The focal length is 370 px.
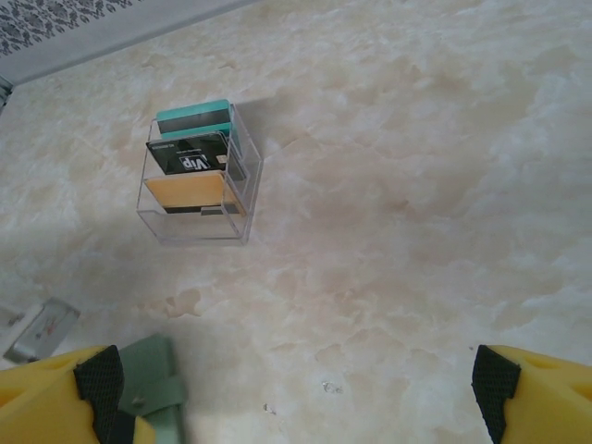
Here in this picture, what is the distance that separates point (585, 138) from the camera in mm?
271

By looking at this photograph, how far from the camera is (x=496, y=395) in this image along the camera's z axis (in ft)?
0.275

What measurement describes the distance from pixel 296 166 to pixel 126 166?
243 millimetres

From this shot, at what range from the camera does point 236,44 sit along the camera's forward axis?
19.05 inches

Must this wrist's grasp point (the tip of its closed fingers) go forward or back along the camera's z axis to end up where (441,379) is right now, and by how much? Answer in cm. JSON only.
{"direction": "forward", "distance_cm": 14.9}

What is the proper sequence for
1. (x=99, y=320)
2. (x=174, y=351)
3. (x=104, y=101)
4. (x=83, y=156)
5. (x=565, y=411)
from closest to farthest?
1. (x=565, y=411)
2. (x=174, y=351)
3. (x=99, y=320)
4. (x=83, y=156)
5. (x=104, y=101)

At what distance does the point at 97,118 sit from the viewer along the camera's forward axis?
542 millimetres

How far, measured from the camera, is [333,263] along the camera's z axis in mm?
306

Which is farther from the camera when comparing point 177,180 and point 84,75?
point 84,75

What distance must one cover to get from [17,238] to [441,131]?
552 mm

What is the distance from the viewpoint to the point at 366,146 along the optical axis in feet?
1.117

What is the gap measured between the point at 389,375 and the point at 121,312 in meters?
0.272

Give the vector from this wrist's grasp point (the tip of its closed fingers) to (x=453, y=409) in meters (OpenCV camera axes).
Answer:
(0.101, 0.084, 0.140)

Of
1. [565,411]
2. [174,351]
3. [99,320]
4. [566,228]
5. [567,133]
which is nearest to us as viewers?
[565,411]

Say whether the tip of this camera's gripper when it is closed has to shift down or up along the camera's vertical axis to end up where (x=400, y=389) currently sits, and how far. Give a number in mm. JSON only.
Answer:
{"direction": "down", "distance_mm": 78}

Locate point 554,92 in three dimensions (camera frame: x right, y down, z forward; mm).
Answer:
(211, -108, 293)

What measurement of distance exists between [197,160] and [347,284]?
0.185m

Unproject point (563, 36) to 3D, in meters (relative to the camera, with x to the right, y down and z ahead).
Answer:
(0.231, -0.163, 0.311)

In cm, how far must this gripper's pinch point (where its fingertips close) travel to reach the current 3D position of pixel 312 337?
20.2

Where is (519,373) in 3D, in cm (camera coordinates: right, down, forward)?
(4.7, 3.1, 7.5)

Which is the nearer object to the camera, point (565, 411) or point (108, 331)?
point (565, 411)

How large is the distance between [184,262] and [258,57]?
0.889 ft

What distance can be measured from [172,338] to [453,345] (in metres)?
0.240

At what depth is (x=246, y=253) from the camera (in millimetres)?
342

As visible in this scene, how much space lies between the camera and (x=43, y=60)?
2.262ft

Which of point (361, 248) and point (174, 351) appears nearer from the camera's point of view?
point (361, 248)

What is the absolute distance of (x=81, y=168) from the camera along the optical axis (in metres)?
0.503
